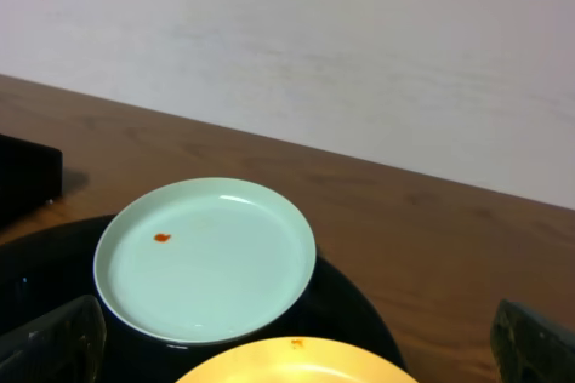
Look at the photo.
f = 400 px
- is the mint-blue plate seen at (205,257) down or up from the yellow plate seen at (296,382) in the frame
Return JSON.
- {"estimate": "up"}
- From the camera's view, compared with the yellow plate seen at (296,382), is the mint-blue plate seen at (205,257) right or left? Return JSON.
- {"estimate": "left"}
